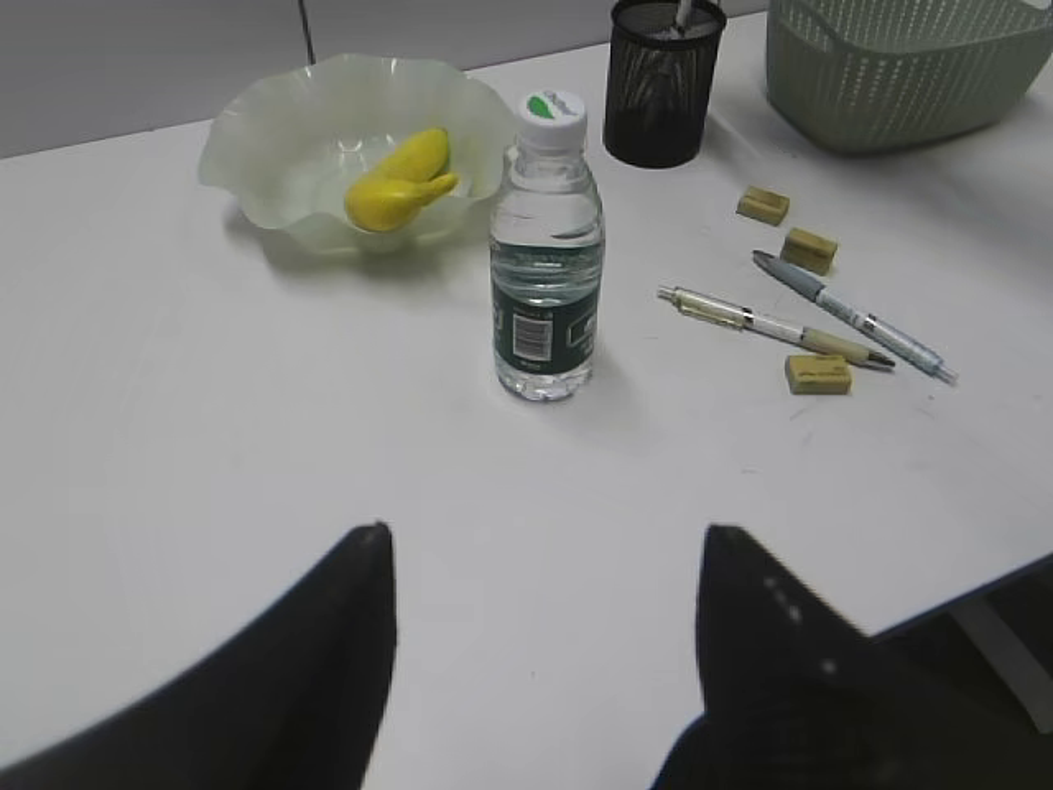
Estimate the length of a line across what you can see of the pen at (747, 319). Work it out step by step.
Physical size ≈ 14.6 cm
Endpoints: (659, 294), (894, 362)
Apparent size = √((894 - 659)² + (362 - 294)²) = 245 px
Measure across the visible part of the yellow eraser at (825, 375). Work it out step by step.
Physical size ≈ 3.6 cm
Endpoints: (787, 375), (851, 375)
Apparent size = 851 - 787 = 64 px
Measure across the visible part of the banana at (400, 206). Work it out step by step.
Physical size ≈ 2.7 cm
Endpoints: (400, 226), (401, 180)
Apparent size = √((401 - 400)² + (226 - 180)²) = 46 px
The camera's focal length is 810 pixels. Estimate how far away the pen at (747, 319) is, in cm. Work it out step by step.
Distance from the camera = focal length · physical size / apparent size = 810 · 14.6 / 245 = 48.3 cm
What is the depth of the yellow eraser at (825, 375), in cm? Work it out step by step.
Distance from the camera = focal length · physical size / apparent size = 810 · 3.6 / 64 = 45.6 cm
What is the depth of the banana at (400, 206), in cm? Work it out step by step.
Distance from the camera = focal length · physical size / apparent size = 810 · 2.7 / 46 = 47.5 cm
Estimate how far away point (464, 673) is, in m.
0.359
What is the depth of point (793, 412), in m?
0.462
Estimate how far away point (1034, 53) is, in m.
0.598
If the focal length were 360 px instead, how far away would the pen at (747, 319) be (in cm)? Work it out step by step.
Distance from the camera = focal length · physical size / apparent size = 360 · 14.6 / 245 = 21.5 cm
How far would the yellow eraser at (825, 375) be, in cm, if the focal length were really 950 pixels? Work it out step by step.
Distance from the camera = focal length · physical size / apparent size = 950 · 3.6 / 64 = 53.4 cm
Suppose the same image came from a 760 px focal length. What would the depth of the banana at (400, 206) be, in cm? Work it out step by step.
Distance from the camera = focal length · physical size / apparent size = 760 · 2.7 / 46 = 44.6 cm
